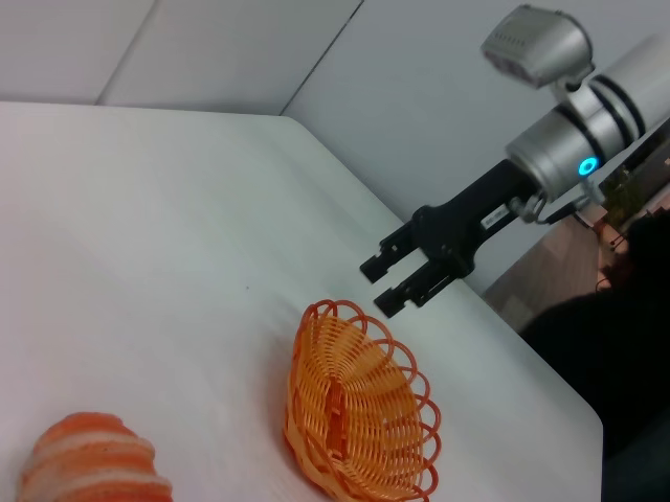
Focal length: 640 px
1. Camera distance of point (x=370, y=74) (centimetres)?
84.6 cm
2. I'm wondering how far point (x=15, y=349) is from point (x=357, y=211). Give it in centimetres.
52.0 cm
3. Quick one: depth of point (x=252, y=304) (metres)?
0.491 m
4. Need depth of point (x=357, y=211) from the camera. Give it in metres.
0.796 m
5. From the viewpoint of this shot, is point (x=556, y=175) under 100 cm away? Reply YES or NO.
YES
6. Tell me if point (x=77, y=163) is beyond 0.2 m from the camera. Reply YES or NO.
YES
